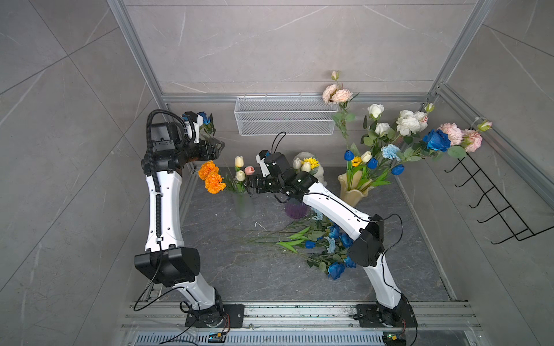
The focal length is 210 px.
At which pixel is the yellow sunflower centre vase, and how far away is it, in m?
(314, 163), 0.857 m
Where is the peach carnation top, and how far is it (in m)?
(331, 94), 0.823 m
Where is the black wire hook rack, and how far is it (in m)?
(520, 231), 0.590 m
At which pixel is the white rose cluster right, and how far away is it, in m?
(409, 122), 0.730 m
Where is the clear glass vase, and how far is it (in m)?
(245, 205), 1.044 m
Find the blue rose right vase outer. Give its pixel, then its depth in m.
(436, 139), 0.610 m
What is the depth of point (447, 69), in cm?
83.7
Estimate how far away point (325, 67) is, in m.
0.849
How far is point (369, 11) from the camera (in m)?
0.717
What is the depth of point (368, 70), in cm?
86.0
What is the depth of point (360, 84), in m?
0.906
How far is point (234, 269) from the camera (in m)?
0.864
